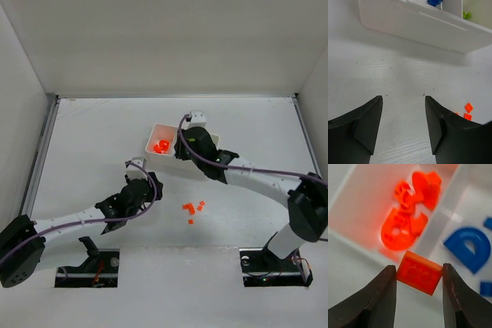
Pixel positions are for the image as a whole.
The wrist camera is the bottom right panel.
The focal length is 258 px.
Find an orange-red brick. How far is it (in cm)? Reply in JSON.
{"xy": [420, 271], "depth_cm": 13.7}
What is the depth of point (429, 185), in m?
0.29
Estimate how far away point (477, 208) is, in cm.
29.8
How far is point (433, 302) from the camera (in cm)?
29.4
